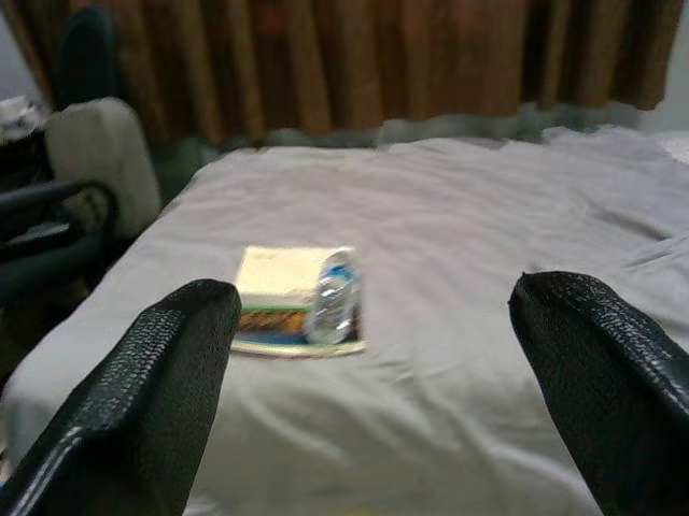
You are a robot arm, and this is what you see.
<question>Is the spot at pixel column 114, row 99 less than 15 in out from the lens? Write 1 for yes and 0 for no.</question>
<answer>0</answer>
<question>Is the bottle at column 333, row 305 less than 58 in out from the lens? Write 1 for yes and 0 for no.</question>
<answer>1</answer>
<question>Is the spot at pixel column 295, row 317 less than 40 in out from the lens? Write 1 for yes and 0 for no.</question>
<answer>1</answer>
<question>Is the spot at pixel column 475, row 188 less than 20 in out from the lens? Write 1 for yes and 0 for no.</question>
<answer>0</answer>
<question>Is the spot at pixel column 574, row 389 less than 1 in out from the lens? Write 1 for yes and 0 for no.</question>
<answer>0</answer>
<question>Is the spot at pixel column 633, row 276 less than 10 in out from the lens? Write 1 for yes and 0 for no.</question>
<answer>0</answer>
